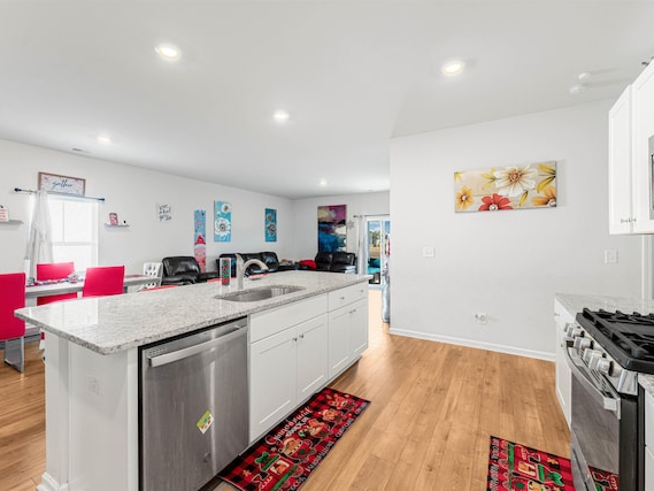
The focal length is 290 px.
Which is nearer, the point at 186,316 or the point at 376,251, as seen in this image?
the point at 186,316

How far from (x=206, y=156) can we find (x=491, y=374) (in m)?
4.67

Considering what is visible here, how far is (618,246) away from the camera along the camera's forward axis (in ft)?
9.56

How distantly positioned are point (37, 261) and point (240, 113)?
358cm

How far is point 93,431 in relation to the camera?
1.21 metres

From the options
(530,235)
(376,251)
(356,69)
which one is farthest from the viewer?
(376,251)

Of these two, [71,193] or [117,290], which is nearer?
[117,290]

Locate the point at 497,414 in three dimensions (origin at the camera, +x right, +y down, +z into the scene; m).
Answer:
(1.22, 1.22, 2.15)

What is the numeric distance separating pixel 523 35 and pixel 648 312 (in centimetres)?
183

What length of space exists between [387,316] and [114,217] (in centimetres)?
479

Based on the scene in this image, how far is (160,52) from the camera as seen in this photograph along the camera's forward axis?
2024 mm

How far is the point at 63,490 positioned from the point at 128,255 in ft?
14.6

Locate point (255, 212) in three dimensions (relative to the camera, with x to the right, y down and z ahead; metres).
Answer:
(-1.96, -0.90, 7.89)

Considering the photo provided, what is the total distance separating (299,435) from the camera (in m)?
1.87

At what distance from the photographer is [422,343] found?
3.61 metres

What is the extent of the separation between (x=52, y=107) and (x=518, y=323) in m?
5.29

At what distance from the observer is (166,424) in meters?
1.19

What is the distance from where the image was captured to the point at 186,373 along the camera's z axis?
1.27 m

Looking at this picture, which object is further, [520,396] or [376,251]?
[376,251]

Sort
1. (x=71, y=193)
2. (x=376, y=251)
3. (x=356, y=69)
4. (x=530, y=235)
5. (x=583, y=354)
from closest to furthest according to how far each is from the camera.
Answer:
(x=583, y=354), (x=356, y=69), (x=530, y=235), (x=71, y=193), (x=376, y=251)

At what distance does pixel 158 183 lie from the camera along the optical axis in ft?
17.9

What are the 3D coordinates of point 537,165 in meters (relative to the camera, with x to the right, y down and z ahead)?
(2.19, -0.84, 3.15)

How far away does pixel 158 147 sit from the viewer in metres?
4.05
